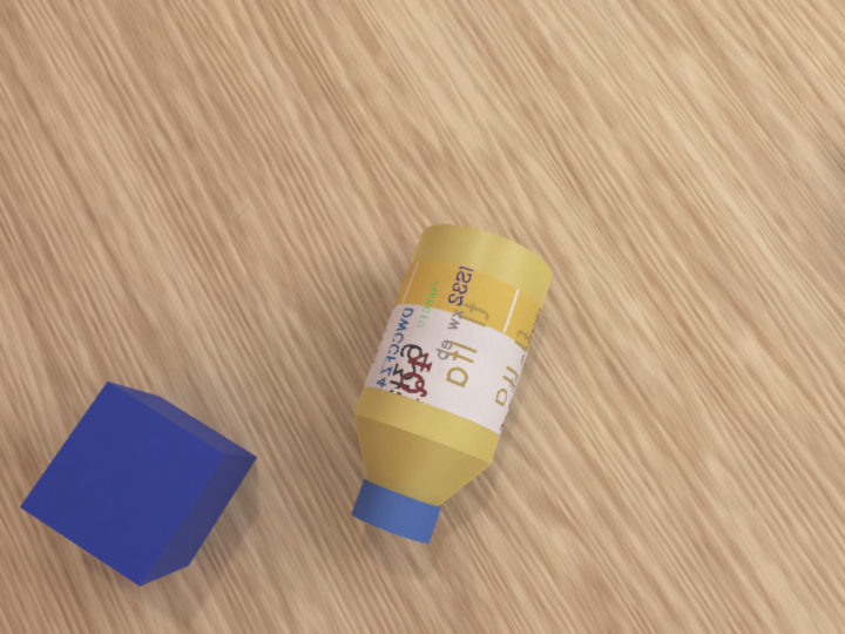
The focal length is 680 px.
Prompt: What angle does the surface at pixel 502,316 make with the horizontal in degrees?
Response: 28°

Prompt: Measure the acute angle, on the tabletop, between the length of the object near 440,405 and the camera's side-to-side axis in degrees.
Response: 70°

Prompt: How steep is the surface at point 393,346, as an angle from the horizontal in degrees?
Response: 50°

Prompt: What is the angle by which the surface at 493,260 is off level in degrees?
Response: 6°

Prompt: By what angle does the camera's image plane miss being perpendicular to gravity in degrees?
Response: 13°

